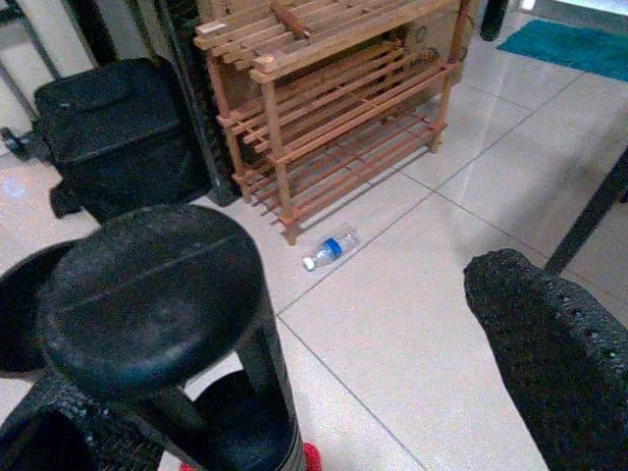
pixel 397,384 camera distance: 73.6 centimetres
farther from viewpoint pixel 289,245 vs pixel 208,208: pixel 289,245
farther from viewpoint pixel 388,163 vs pixel 619,306: pixel 388,163
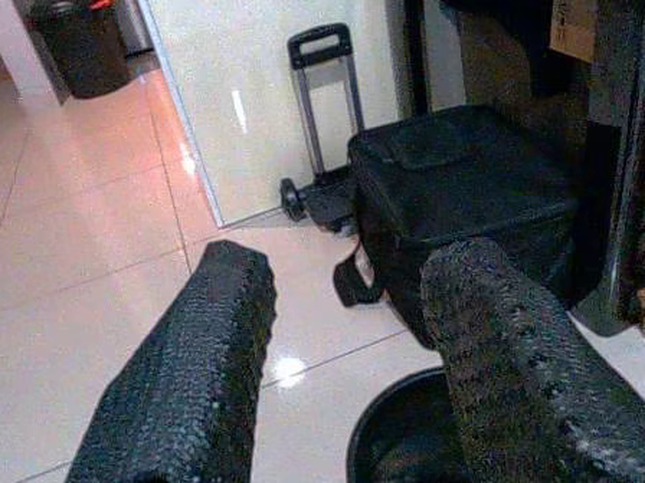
pixel 360,19 camera distance: 127.7 centimetres
farther from viewpoint pixel 638,69 vs pixel 526,407: pixel 638,69
farther from viewpoint pixel 301,213 vs pixel 641,417: pixel 301,213
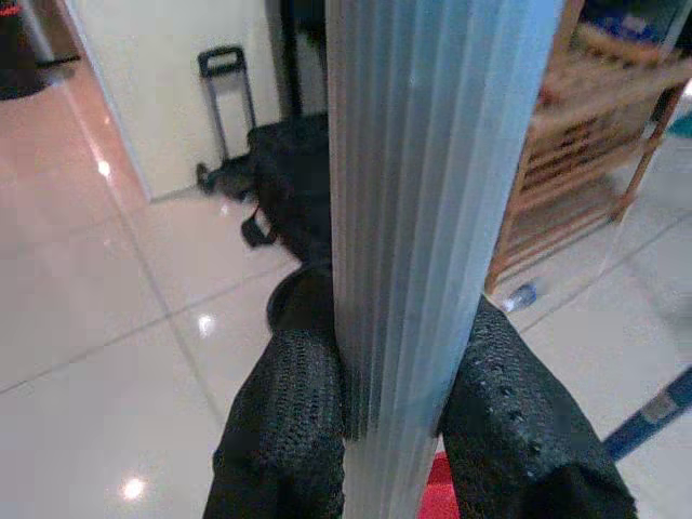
pixel 155,331 camera distance: 103.5 centimetres
farther from viewpoint pixel 257,226 vs pixel 199,303: pixel 257,226
farther from viewpoint pixel 394,357 vs pixel 628,268: pixel 628,268
